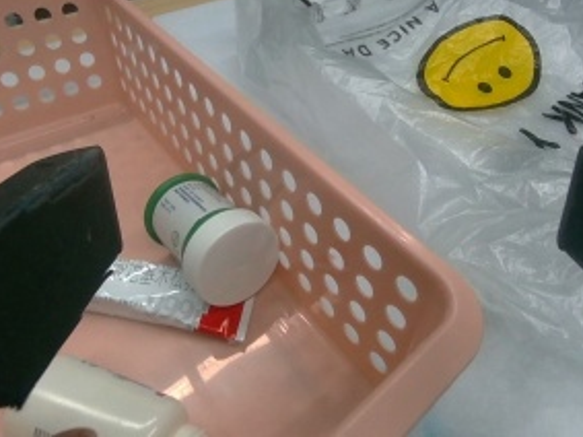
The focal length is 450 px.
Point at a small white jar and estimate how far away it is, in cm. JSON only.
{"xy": [219, 238], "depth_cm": 17.3}
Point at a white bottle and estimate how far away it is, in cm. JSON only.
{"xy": [85, 402], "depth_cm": 14.7}
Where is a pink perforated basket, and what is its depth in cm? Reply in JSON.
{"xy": [363, 332], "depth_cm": 16.8}
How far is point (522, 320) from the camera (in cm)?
20.9
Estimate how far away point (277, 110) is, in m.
0.32
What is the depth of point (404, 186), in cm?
26.7
